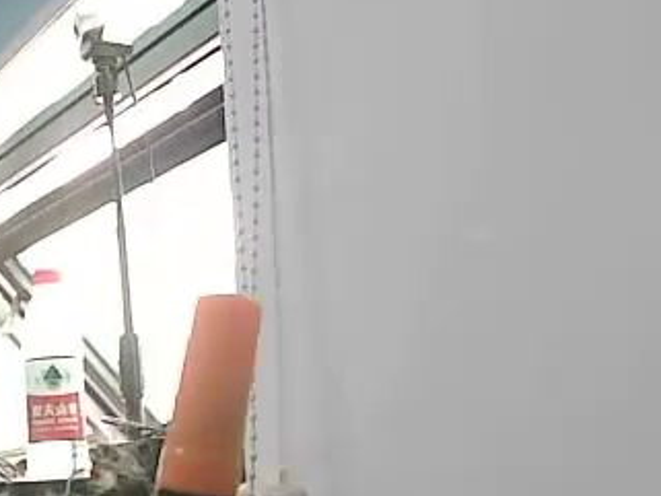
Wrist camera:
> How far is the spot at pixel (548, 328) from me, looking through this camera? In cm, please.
About 52.4 centimeters
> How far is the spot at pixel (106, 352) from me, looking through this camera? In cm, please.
About 103.3 centimeters
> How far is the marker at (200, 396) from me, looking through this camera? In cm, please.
About 11.7 centimeters
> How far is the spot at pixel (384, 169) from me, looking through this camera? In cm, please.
About 63.3 centimeters
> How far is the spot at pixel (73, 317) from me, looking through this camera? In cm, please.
About 99.5 centimeters
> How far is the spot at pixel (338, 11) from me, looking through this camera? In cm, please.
About 69.4 centimeters
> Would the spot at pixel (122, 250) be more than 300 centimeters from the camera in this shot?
No
